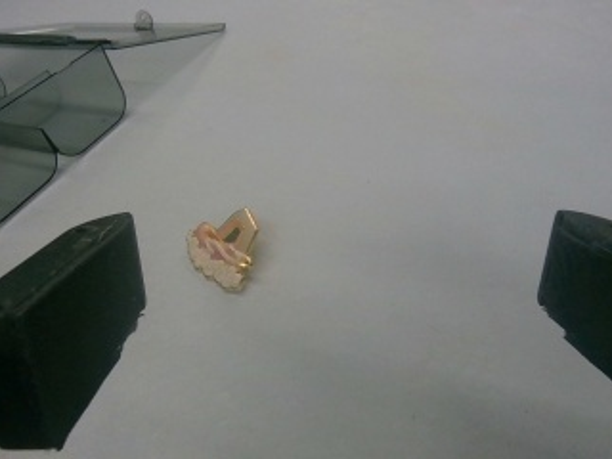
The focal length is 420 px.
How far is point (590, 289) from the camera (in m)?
0.07
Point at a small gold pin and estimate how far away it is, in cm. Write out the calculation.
Position in the image: (220, 247)
Opposite edges: (195, 265), (251, 246)
Size in pixels = √((251 - 195)² + (265 - 246)²) = 59 px
True size ≈ 2.4 cm
Depth = focal length · true size / size in pixels = 420 · 2.4 / 59 = 17.1 cm
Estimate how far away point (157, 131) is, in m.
0.25
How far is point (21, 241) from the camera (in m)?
0.20
